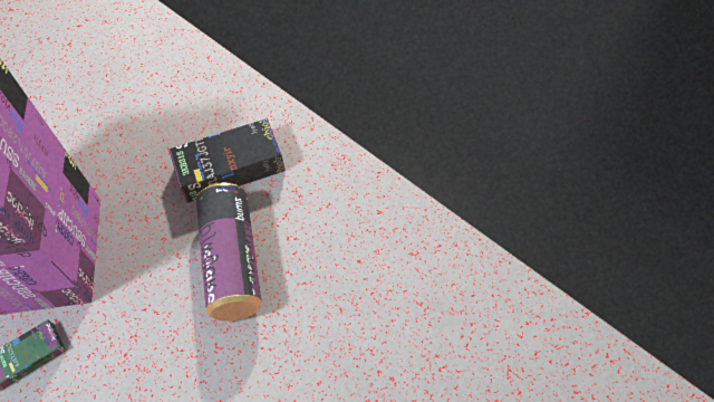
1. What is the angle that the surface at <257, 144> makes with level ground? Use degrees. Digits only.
0
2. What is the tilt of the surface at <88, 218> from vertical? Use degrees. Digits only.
0
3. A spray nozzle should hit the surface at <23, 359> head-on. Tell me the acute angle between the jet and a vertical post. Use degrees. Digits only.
0
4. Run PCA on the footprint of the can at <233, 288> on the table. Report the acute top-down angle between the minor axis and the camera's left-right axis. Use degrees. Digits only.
9
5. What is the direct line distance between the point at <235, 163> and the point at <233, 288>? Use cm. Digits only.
15.7
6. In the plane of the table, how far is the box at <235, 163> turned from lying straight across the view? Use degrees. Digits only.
21
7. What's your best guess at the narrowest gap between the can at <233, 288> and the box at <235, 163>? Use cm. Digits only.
1.7
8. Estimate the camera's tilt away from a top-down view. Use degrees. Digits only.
31
